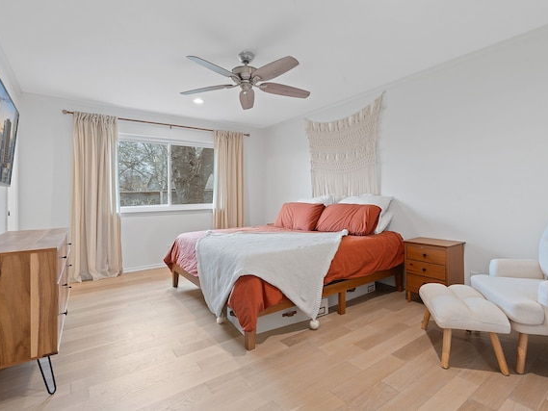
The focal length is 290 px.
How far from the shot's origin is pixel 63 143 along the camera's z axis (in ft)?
12.9

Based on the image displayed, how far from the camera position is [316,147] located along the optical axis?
14.5ft

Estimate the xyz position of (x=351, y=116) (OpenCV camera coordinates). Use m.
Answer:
(1.04, -1.19, 3.89)

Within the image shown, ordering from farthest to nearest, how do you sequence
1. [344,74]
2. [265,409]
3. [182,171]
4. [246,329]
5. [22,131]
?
1. [182,171]
2. [22,131]
3. [344,74]
4. [246,329]
5. [265,409]

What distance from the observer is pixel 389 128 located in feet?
11.4

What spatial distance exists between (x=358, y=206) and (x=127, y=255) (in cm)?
340

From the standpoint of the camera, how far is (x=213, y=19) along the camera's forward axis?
2155mm

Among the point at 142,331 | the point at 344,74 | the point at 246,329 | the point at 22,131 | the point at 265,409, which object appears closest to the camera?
the point at 265,409

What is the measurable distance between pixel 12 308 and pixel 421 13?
3.15 m

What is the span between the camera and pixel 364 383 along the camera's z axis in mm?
1692

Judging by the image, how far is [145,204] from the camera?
4.65 m

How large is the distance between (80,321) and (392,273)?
3138 millimetres

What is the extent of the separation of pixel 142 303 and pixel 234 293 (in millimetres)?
1510

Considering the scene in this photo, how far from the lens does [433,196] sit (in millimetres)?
3101

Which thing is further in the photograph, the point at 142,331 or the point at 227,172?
the point at 227,172

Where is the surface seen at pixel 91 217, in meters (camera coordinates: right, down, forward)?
(-2.47, 0.16, 4.00)

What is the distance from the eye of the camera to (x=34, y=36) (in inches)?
94.1

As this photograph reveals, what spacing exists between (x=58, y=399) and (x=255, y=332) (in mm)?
1182

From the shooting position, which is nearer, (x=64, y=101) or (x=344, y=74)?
(x=344, y=74)

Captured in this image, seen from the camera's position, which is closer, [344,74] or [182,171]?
[344,74]

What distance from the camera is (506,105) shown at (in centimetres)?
254

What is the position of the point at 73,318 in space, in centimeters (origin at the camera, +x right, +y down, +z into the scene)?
(-186, 105, 275)

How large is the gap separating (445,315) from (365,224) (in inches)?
58.5
